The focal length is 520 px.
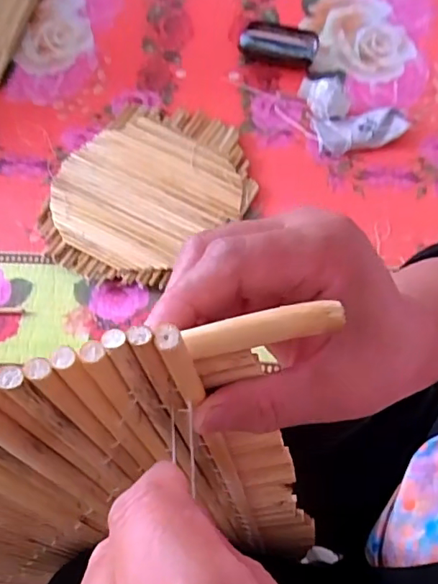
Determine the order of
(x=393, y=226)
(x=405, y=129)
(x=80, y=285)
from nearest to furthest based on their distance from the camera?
(x=80, y=285) → (x=393, y=226) → (x=405, y=129)

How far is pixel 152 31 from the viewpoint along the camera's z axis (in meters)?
1.21

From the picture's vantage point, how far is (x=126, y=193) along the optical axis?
0.95 m

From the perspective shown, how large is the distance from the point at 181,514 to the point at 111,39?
120.6 cm

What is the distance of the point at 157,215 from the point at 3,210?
275 mm

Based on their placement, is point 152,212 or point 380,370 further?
point 152,212

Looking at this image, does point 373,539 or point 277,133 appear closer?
point 373,539

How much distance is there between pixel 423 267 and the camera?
0.938 ft

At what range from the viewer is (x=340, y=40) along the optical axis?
1220 millimetres

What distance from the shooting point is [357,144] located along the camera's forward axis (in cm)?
104.9

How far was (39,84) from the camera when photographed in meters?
1.13

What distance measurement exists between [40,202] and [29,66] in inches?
13.94

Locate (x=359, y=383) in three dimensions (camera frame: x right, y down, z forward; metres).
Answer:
(0.052, 0.036, 0.194)

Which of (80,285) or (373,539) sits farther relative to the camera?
(80,285)

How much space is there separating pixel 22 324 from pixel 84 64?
1.971 ft

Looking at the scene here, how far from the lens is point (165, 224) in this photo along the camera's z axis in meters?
0.92

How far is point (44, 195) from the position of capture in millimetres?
956

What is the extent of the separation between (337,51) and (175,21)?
1.088 feet

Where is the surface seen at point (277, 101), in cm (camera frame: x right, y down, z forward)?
(10.7, -34.1, 113.2)

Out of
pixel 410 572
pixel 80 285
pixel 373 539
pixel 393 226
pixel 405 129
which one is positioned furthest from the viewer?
pixel 405 129

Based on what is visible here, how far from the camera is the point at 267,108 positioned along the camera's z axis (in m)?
1.12

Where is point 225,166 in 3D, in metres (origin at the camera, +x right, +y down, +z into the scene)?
(0.007, -0.202, 1.004)

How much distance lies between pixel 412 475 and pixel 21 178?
859mm
